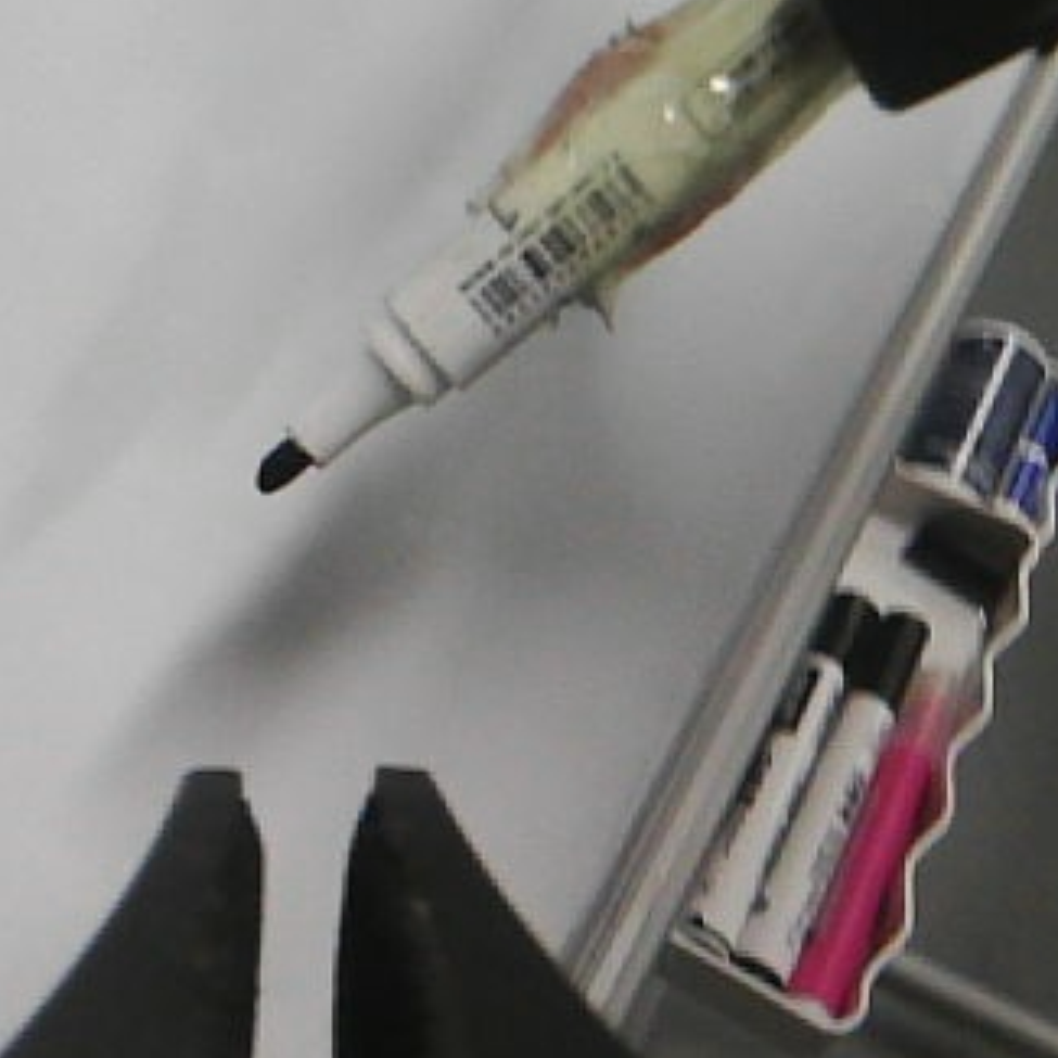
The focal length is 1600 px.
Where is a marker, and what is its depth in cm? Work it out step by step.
Pixel: (568, 252)
Opposite edges: (509, 165), (620, 284)
Size in the image = sqrt((620 - 509)**2 + (284 - 165)**2) = 163 px
True size ~ 2.0 cm
Distance = focal length * true size / size in the image = 1600 * 2.0 / 163 = 19.6 cm
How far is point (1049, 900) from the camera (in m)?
1.186
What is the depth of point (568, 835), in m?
0.295
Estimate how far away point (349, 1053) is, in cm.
9.6
